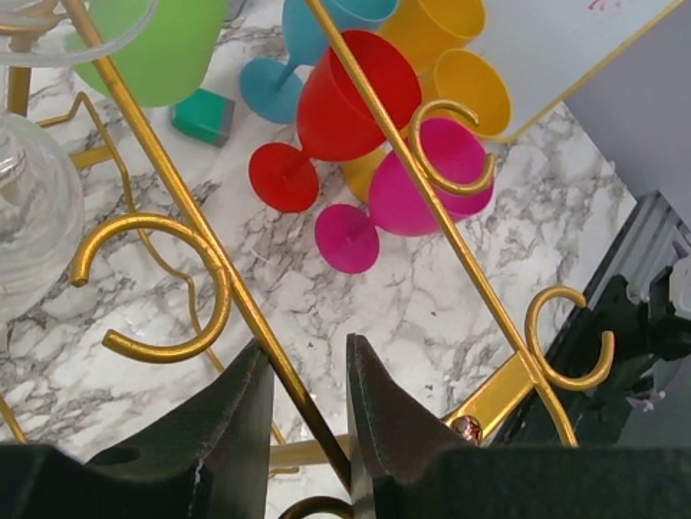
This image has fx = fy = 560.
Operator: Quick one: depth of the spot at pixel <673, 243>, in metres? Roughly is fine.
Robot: The camera is 0.89 metres from the spot at pixel <673, 243>.
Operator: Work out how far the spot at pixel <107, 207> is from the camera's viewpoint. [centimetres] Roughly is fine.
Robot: 46 centimetres.
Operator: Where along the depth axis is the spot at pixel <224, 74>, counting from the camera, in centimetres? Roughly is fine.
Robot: The camera is 56 centimetres from the spot at pixel <224, 74>.
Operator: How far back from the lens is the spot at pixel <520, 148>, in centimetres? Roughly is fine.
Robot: Estimated at 77 centimetres.
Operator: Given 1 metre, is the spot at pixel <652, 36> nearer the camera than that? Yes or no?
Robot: Yes.
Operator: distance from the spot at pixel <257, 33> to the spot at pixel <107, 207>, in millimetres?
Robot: Around 261 millimetres, point to point.
